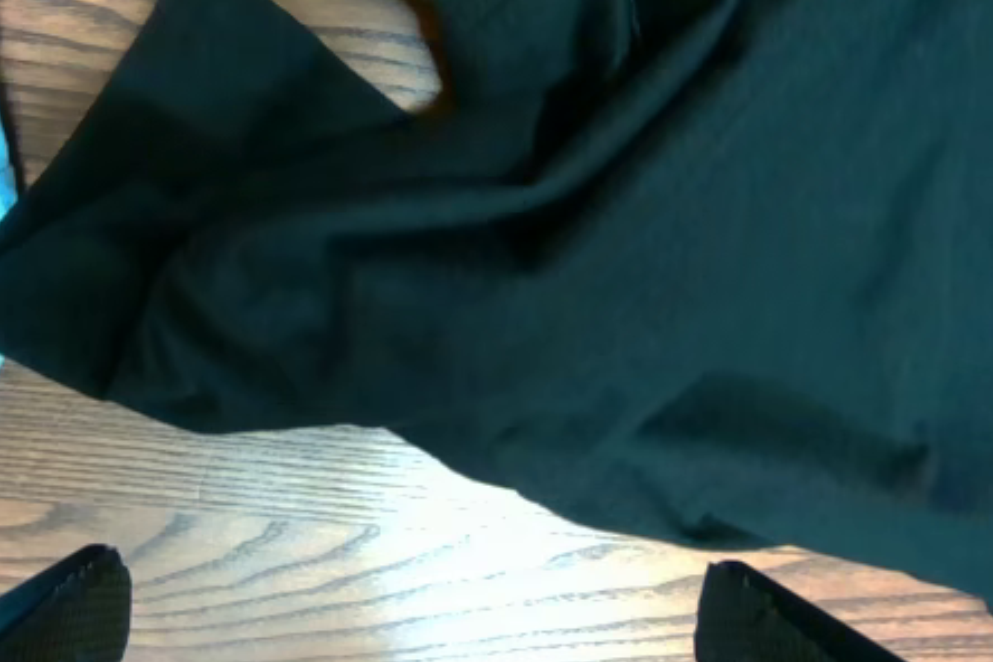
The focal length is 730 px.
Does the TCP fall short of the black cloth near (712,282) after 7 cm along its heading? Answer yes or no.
yes
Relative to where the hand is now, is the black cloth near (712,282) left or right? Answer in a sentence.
That's right.
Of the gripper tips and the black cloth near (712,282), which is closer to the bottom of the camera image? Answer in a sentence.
The gripper tips are nearer the bottom of the camera image than the black cloth near (712,282).
